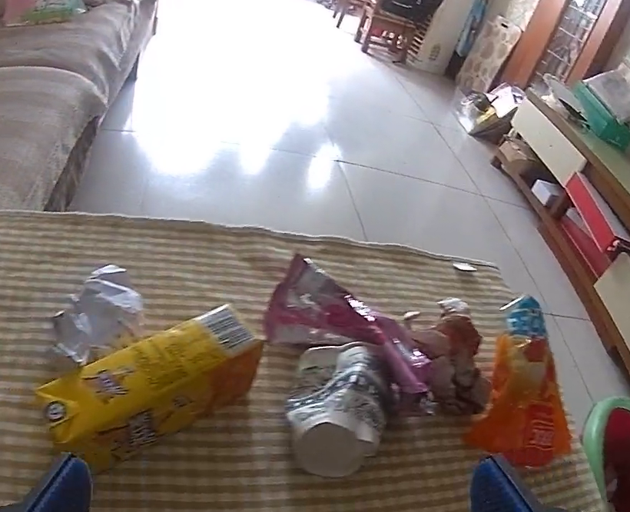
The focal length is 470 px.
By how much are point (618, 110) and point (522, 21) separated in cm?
110.8

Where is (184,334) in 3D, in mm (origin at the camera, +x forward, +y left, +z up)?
(258, 74, -43)

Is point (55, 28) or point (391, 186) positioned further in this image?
point (391, 186)

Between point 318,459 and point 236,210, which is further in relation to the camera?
point 236,210

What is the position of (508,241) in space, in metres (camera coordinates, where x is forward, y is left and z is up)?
(1.558, -0.676, 0.069)

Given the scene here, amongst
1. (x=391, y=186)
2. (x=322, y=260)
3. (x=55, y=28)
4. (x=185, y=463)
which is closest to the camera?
(x=185, y=463)

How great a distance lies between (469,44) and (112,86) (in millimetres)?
2597

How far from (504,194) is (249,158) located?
1.06m

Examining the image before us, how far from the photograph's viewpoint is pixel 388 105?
85.58 inches

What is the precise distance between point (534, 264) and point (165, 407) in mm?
1509

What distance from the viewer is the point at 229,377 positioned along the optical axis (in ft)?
0.90

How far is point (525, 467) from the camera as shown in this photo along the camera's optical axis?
12.90 inches

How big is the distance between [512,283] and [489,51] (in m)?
1.93

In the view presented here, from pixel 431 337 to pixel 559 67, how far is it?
2.29m

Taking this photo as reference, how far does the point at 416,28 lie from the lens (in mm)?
2792

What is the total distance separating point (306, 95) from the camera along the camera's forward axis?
6.478ft

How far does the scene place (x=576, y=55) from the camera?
191.3 centimetres

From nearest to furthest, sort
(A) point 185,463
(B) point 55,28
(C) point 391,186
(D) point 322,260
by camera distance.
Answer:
(A) point 185,463
(D) point 322,260
(B) point 55,28
(C) point 391,186

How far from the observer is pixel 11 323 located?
286mm

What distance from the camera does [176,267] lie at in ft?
1.24

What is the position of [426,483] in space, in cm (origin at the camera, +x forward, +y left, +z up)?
(29.5, -8.0, -15.4)

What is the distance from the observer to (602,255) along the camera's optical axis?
4.476 feet
